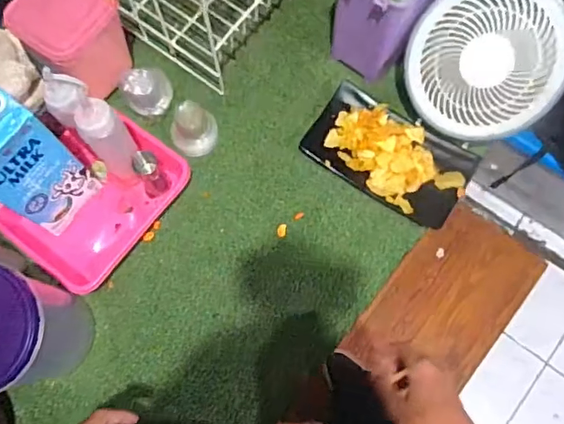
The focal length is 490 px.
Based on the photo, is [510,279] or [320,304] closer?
[320,304]

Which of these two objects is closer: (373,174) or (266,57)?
(373,174)

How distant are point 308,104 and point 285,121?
0.04 m

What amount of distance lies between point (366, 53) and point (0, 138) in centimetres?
46.2

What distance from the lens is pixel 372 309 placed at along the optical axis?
138.9 cm

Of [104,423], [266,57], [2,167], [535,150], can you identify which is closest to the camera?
[104,423]

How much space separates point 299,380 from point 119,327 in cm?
24.4

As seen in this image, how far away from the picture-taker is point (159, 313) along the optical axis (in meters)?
0.63

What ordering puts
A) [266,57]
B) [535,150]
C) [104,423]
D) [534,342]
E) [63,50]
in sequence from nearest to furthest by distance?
[104,423], [63,50], [266,57], [535,150], [534,342]

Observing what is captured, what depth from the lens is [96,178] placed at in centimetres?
67.0

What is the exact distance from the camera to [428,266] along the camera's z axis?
1.42 meters

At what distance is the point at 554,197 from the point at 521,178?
12.0cm

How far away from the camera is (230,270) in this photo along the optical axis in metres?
0.64

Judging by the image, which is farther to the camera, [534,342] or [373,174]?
[534,342]

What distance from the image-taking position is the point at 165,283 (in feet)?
2.09

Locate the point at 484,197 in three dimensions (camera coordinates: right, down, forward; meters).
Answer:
(0.734, -0.049, 1.819)

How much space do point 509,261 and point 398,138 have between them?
894 mm

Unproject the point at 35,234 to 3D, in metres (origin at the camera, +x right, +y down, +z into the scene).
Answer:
(-0.335, 0.031, 0.650)

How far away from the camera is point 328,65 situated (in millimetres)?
730

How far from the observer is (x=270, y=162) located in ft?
2.27

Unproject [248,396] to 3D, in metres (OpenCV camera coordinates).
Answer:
(-0.043, 0.233, 0.600)

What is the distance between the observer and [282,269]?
0.64 m

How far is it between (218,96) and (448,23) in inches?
12.54
